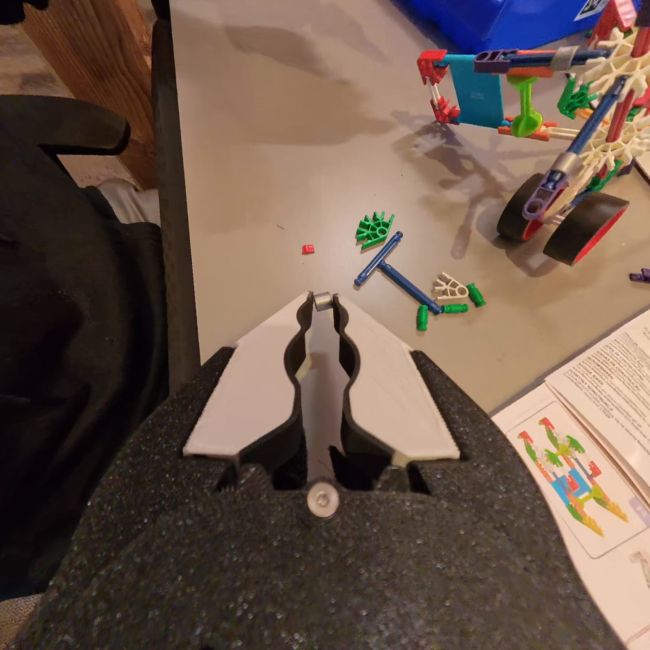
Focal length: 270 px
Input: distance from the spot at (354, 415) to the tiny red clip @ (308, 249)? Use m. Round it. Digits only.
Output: 0.15
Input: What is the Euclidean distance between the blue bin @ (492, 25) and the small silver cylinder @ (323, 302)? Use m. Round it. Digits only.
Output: 0.30
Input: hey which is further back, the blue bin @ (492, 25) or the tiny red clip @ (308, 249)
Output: blue bin
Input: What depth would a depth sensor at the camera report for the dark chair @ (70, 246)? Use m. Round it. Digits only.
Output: 0.20
